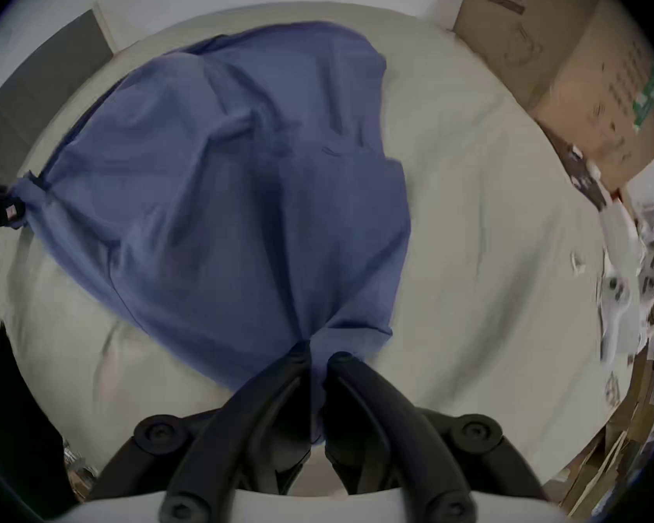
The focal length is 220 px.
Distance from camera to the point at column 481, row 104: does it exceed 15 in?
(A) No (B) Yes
A

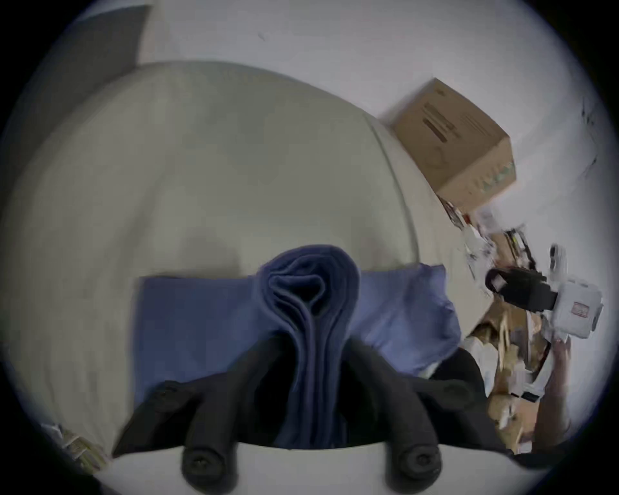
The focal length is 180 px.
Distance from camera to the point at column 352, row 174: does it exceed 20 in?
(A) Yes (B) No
B

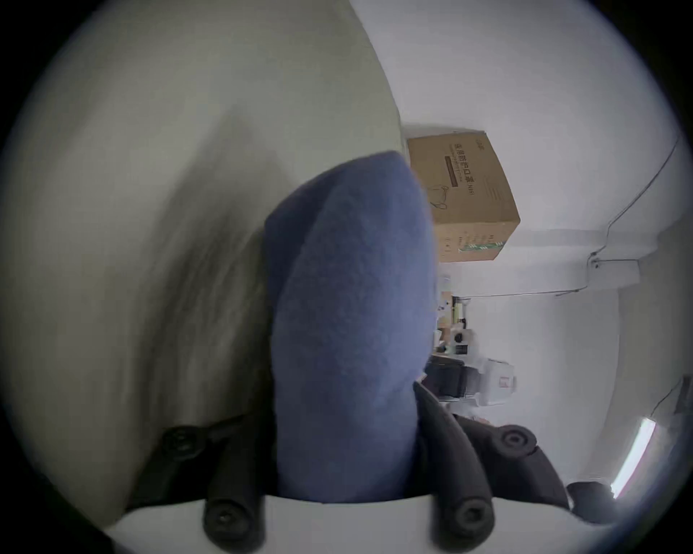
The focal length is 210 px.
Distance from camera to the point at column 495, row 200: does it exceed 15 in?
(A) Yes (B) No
A

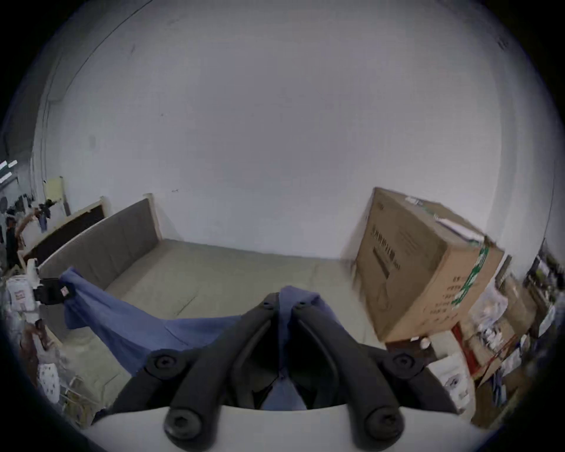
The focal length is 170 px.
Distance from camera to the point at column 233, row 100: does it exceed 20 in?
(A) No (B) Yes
B

